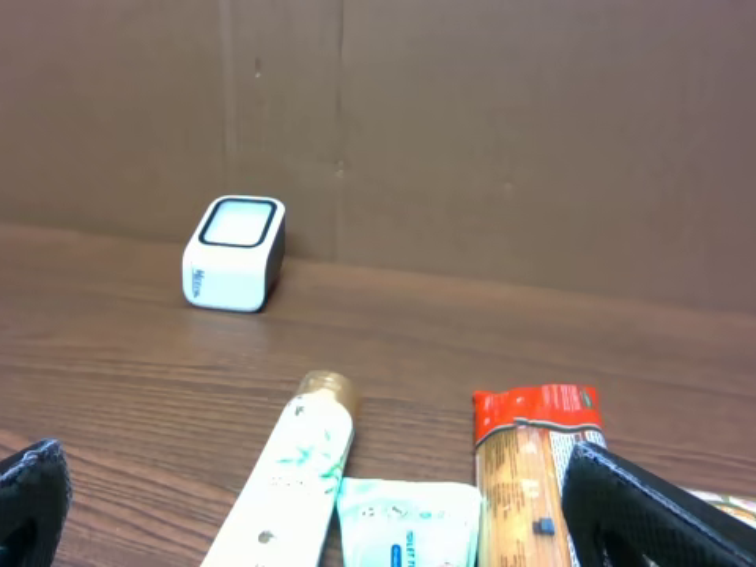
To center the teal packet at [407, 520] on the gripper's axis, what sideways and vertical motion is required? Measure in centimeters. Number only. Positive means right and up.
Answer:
4.9, -15.6
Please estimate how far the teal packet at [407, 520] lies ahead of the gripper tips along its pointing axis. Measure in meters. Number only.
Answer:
0.121
